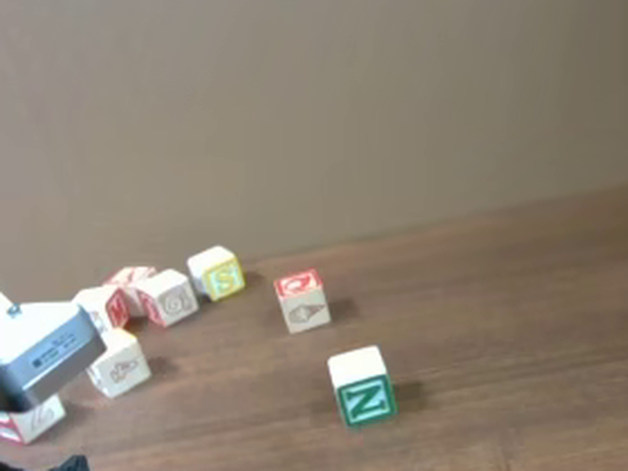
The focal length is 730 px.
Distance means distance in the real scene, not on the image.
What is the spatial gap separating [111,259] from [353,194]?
215mm

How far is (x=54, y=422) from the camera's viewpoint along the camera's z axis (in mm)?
492

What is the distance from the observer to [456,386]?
417mm

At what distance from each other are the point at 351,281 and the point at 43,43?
291mm

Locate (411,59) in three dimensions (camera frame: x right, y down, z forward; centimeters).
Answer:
(7.9, -14.0, 57.7)

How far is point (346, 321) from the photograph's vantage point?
51.7 centimetres

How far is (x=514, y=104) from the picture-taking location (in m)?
0.588

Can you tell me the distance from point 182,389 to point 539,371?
0.230 m

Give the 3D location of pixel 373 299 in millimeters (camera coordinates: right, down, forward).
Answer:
(46, 47, 535)

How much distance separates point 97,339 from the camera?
0.315 meters

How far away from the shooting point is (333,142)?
2.000 ft

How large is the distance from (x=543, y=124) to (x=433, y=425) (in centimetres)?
31.1

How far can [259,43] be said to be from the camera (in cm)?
57.8

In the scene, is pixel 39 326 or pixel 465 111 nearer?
pixel 39 326

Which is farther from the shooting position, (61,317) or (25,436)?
(25,436)

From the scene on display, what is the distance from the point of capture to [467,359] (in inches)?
17.22

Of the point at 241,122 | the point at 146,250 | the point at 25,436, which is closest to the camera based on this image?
the point at 25,436

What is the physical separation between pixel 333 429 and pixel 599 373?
0.154 m

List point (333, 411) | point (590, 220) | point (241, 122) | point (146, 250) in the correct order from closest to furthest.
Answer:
point (333, 411), point (590, 220), point (241, 122), point (146, 250)

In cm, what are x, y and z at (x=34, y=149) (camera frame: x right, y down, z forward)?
(-21.5, -6.8, 62.3)

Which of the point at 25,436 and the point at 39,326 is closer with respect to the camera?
the point at 39,326

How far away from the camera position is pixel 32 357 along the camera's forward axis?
294 millimetres

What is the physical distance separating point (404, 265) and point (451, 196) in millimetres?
92
